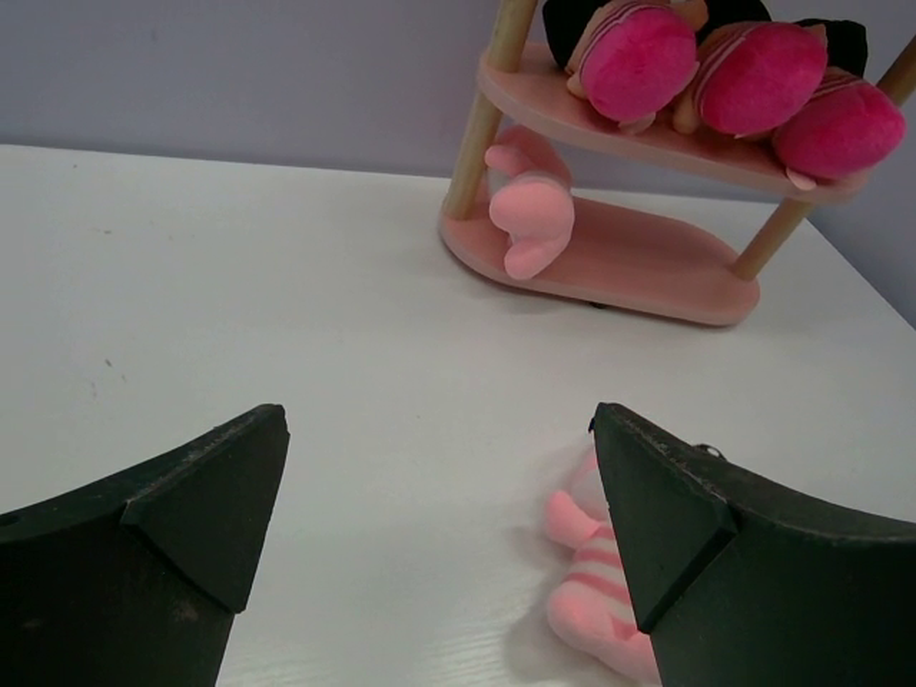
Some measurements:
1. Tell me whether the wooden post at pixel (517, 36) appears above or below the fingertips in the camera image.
Above.
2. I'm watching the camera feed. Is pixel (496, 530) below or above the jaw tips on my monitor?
Below.
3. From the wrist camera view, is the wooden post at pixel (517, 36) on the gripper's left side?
No.
